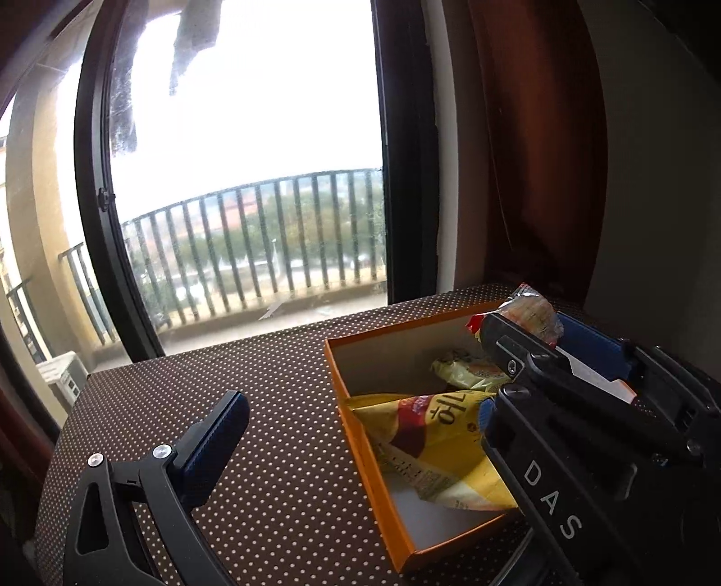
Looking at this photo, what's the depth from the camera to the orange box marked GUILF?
This photo doesn't show any orange box marked GUILF.
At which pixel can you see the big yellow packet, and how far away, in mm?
(x=433, y=442), 181 millimeters
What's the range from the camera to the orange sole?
I don't see any orange sole in this image.
